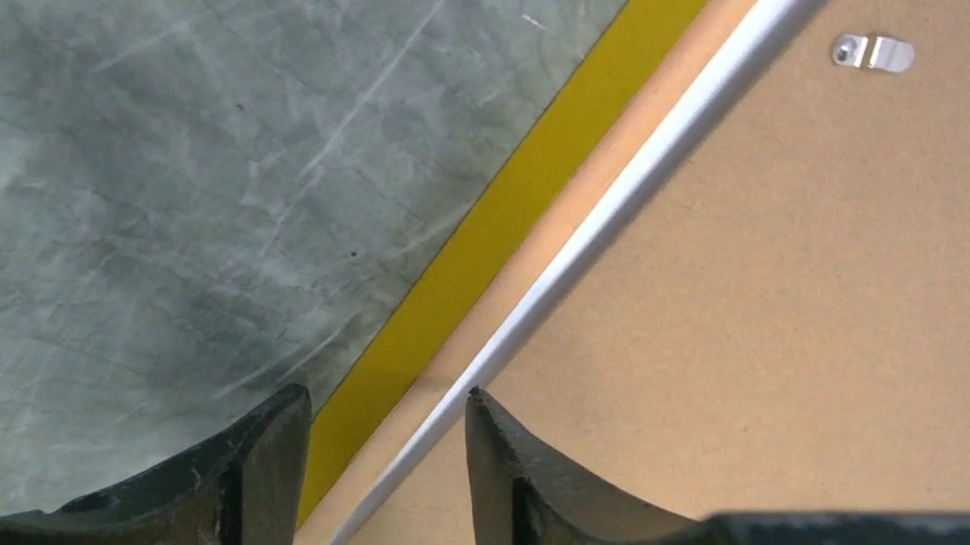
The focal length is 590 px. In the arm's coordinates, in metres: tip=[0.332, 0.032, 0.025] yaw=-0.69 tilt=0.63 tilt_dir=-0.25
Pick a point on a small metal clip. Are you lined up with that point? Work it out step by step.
Small metal clip: at (880, 53)
Spot straight below the gripper: (373, 385)
Error right in the image ≈ 0.140 m
Error up in the image ≈ 0.073 m
Image right, in the arm's axes = (cos(yaw), sin(yaw)) = (cos(-0.69), sin(-0.69)) = (0.771, -0.637)
Image up, in the arm's axes = (-sin(yaw), cos(yaw)) = (0.637, 0.771)
Move = error right × image right + error up × image up = 0.140 × (0.771, -0.637) + 0.073 × (0.637, 0.771) = (0.154, -0.033) m
Goal = tip + move = (0.332, 0.032) + (0.154, -0.033) = (0.486, -0.001) m
Distance to move = √(0.154² + (-0.033)²) = 0.157 m
Lined up (within 0.02 m)? 0.157 ≥ 0.02, so no
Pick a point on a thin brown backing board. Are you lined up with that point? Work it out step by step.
Thin brown backing board: at (753, 367)
Spot straight below the gripper: (373, 385)
Error right in the image ≈ 0.117 m
Error up in the image ≈ -0.018 m, ignoring height (the point only appears above the landing spot because of the viewpoint)
Image right, in the arm's axes = (cos(yaw), sin(yaw)) = (cos(-0.69), sin(-0.69)) = (0.771, -0.637)
Image up, in the arm's axes = (-sin(yaw), cos(yaw)) = (0.637, 0.771)
Move = error right × image right + error up × image up = 0.117 × (0.771, -0.637) + (-0.018) × (0.637, 0.771) = (0.079, -0.088) m
Goal = tip + move = (0.332, 0.032) + (0.079, -0.088) = (0.411, -0.056) m
Distance to move = √(0.079² + (-0.088)²) = 0.118 m
Lined up (within 0.02 m)? 0.118 ≥ 0.02, so no
